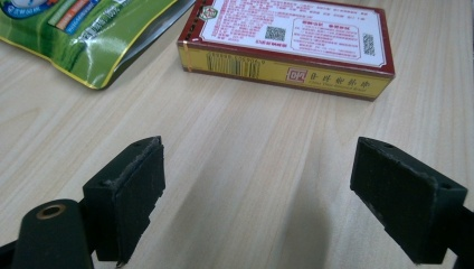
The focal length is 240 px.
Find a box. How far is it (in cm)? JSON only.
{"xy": [306, 45], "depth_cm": 13.6}
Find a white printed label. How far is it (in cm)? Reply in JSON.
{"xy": [303, 28], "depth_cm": 14.2}
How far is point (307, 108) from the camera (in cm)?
14.5
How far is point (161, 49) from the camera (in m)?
0.167
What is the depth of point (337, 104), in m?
0.146
